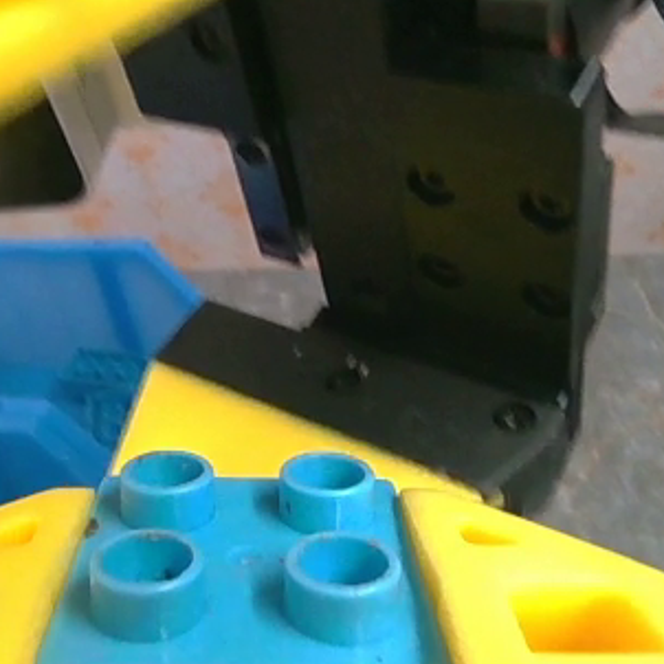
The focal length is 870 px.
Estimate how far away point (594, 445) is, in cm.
49.0
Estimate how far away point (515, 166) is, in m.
0.106
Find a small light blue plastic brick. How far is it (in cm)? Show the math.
Position in the image: (231, 610)
Endpoints: (62, 596), (425, 596)
Size in pixels = 425 - 62 = 363 px
Physical size ≈ 2.9 cm
Distance = focal length · physical size / size in pixels = 870 · 2.9 / 363 = 7.0 cm
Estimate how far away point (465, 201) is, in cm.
11.4
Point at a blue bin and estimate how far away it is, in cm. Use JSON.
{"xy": [31, 361], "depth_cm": 64.4}
